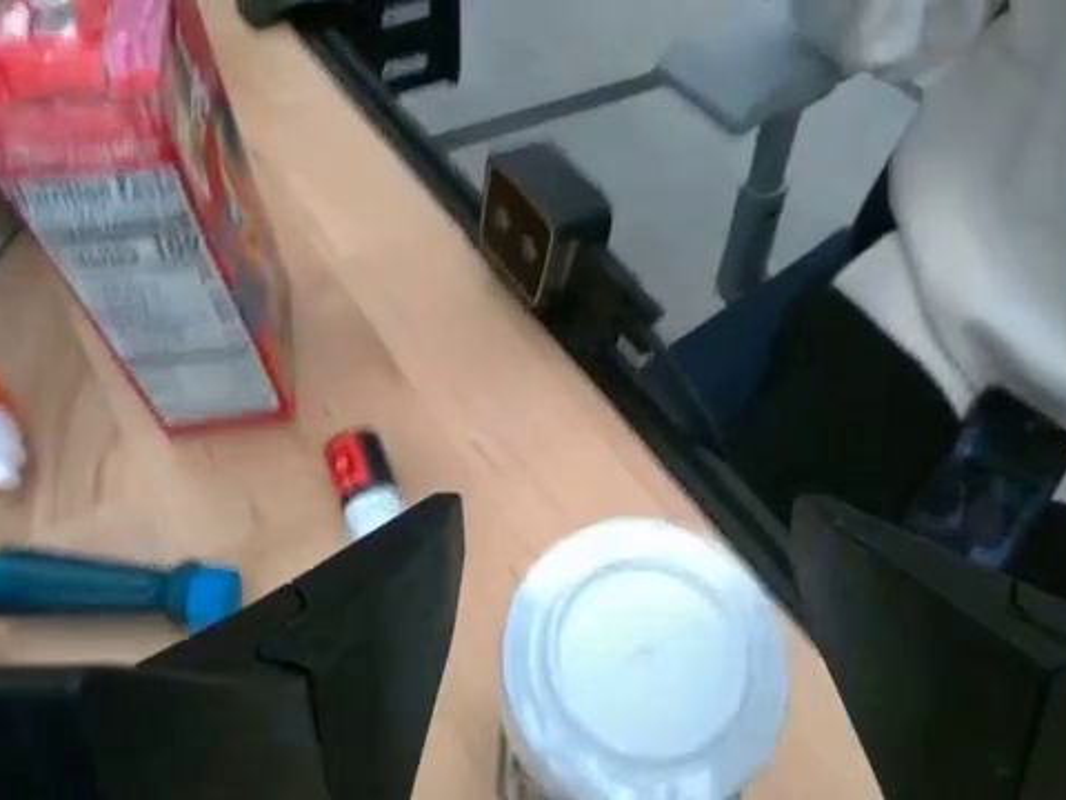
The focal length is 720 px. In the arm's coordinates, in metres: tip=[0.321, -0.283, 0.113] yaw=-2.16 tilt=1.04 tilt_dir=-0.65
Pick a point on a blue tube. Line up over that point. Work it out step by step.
Blue tube: at (103, 587)
Going straight down, the gripper lands at: (626, 555)
Error right in the picture ≈ -0.130 m
Error up in the picture ≈ 0.030 m, ignoring height (the point only appears below the landing spot because of the viewpoint)
Picture right, in the arm's axes = (cos(yaw), sin(yaw)) = (cos(-2.16), sin(-2.16)) = (-0.556, -0.831)
Picture up, in the arm's axes = (-sin(yaw), cos(yaw)) = (0.831, -0.556)
Move = error right * picture right + error up * picture up = -0.130 * (-0.556, -0.831) + 0.030 * (0.831, -0.556) = (0.097, 0.091) m
Goal = tip + move = (0.321, -0.283) + (0.097, 0.091) = (0.418, -0.192) m
Distance to move = sqrt(0.097^2 + 0.091^2) = 0.133 m
Lined up already (within 0.02 m)? 0.133 >= 0.02, so no
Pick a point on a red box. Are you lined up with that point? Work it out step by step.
Red box: at (129, 212)
Going straight down, the gripper lands at: (626, 555)
Error right in the picture ≈ -0.112 m
Error up in the picture ≈ 0.085 m
Picture right, in the arm's axes = (cos(yaw), sin(yaw)) = (cos(-2.16), sin(-2.16)) = (-0.556, -0.831)
Picture up, in the arm's axes = (-sin(yaw), cos(yaw)) = (0.831, -0.556)
Move = error right * picture right + error up * picture up = -0.112 * (-0.556, -0.831) + 0.085 * (0.831, -0.556) = (0.133, 0.046) m
Goal = tip + move = (0.321, -0.283) + (0.133, 0.046) = (0.454, -0.237) m
Distance to move = sqrt(0.133^2 + 0.046^2) = 0.141 m
Lined up (within 0.02 m)? 0.141 >= 0.02, so no
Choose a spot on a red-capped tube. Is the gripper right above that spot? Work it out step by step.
Red-capped tube: at (365, 472)
Going straight down, the gripper lands at: (626, 555)
Error right in the picture ≈ -0.065 m
Error up in the picture ≈ 0.070 m
Picture right, in the arm's axes = (cos(yaw), sin(yaw)) = (cos(-2.16), sin(-2.16)) = (-0.556, -0.831)
Picture up, in the arm's axes = (-sin(yaw), cos(yaw)) = (0.831, -0.556)
Move = error right * picture right + error up * picture up = -0.065 * (-0.556, -0.831) + 0.070 * (0.831, -0.556) = (0.094, 0.015) m
Goal = tip + move = (0.321, -0.283) + (0.094, 0.015) = (0.415, -0.268) m
Distance to move = sqrt(0.094^2 + 0.015^2) = 0.095 m
Lined up (within 0.02 m)? 0.095 >= 0.02, so no
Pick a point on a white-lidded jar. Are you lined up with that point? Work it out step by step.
White-lidded jar: at (645, 658)
Going straight down, the gripper lands at: (626, 555)
Error right in the picture ≈ 0.003 m
Error up in the picture ≈ -0.015 m
Picture right, in the arm's axes = (cos(yaw), sin(yaw)) = (cos(-2.16), sin(-2.16)) = (-0.556, -0.831)
Picture up, in the arm's axes = (-sin(yaw), cos(yaw)) = (0.831, -0.556)
Move = error right * picture right + error up * picture up = 0.003 * (-0.556, -0.831) + (-0.015) * (0.831, -0.556) = (-0.014, 0.006) m
Goal = tip + move = (0.321, -0.283) + (-0.014, 0.006) = (0.307, -0.277) m
Distance to move = sqrt((-0.014)^2 + 0.006^2) = 0.015 m
Lined up (within 0.02 m)? 0.015 < 0.02, so yes
